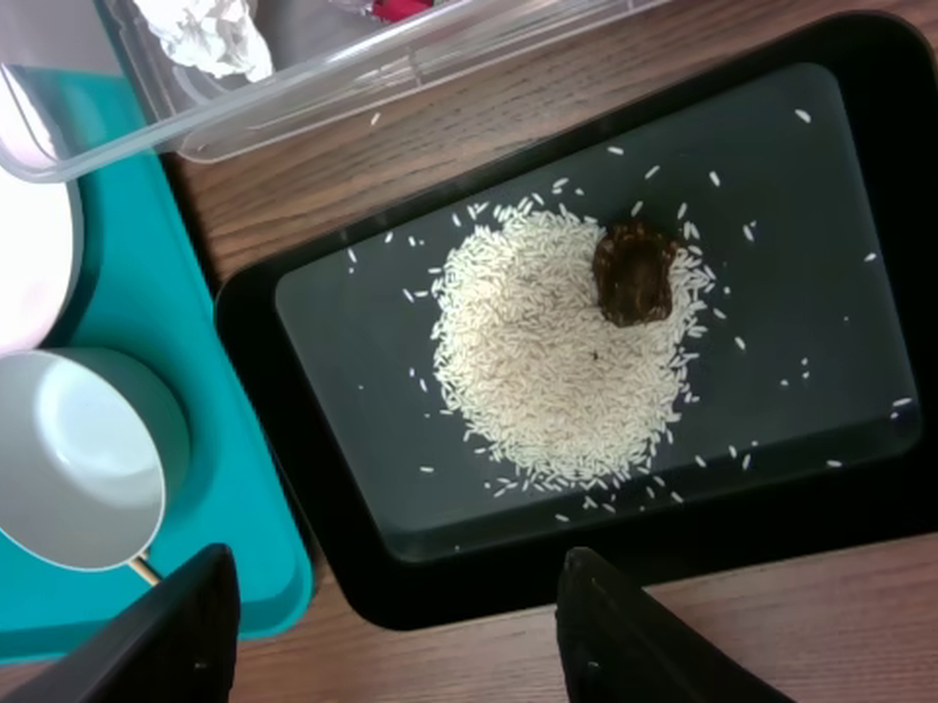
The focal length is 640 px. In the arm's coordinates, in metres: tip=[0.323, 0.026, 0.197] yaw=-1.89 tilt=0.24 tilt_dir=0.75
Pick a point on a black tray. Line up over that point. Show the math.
Black tray: pixel (446, 553)
Where the gripper would land: (493, 293)
Error right in the image ≈ -0.017 m
Error up in the image ≈ -0.139 m
Image right, in the arm's axes = (cos(yaw), sin(yaw)) = (cos(-1.89), sin(-1.89)) = (-0.314, -0.949)
Image up, in the arm's axes = (-sin(yaw), cos(yaw)) = (0.949, -0.314)
Move = error right · image right + error up · image up = -0.017 · (-0.314, -0.949) + (-0.139) · (0.949, -0.314) = (-0.127, 0.060) m
Goal = tip + move = (0.323, 0.026) + (-0.127, 0.060) = (0.196, 0.086) m
Distance to move = √((-0.127)² + 0.060²) = 0.140 m
Already lined up (within 0.02 m)? 0.140 ≥ 0.02, so no
